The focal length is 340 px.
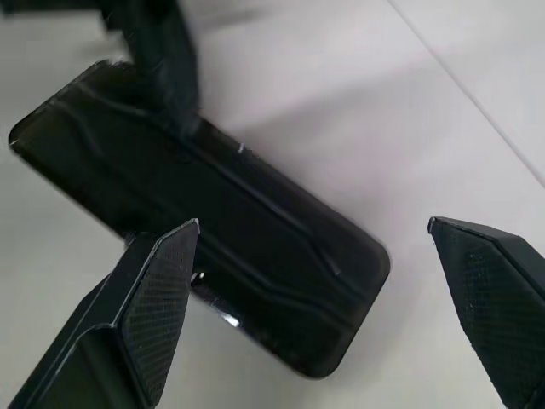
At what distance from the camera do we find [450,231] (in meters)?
0.090

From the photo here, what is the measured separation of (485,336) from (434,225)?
0.111 feet

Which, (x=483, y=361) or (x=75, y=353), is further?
(x=483, y=361)

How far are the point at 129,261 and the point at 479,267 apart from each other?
0.078 meters

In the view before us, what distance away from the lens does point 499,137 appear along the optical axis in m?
0.276

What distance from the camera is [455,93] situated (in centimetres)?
28.5

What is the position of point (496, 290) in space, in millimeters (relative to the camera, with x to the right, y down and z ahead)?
(49, 19, 71)

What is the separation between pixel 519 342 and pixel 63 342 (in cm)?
8.4

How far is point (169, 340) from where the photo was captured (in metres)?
0.075

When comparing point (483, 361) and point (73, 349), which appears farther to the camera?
point (483, 361)

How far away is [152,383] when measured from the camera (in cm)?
6.7

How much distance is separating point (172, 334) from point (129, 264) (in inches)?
0.84

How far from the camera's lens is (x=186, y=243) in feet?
0.299

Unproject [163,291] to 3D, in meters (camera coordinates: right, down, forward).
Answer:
(-0.023, 0.020, 0.075)

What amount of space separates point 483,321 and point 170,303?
0.238 ft

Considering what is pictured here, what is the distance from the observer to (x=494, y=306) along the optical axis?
7.2cm

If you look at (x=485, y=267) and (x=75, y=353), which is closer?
(x=75, y=353)

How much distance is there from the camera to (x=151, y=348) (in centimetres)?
6.6

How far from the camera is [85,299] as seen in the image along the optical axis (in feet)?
0.202

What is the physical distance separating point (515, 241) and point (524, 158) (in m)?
0.257

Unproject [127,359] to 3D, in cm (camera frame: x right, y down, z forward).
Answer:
(-2.6, 2.8, 6.0)
